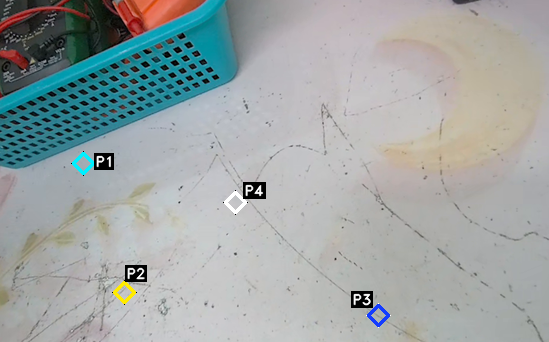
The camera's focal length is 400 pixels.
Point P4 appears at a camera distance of 349 mm.
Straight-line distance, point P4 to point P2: 118 mm.
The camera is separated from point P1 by 435 mm.
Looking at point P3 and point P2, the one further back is point P2.
